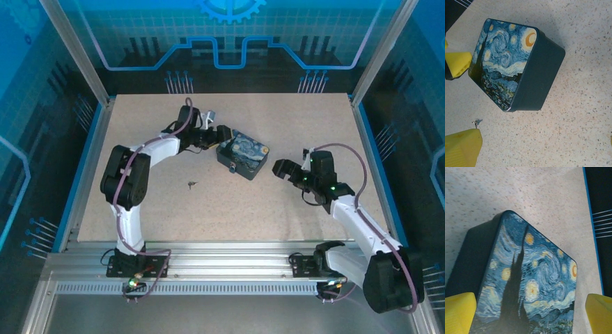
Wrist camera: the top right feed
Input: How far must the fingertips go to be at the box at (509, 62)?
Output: It measures 145 millimetres.
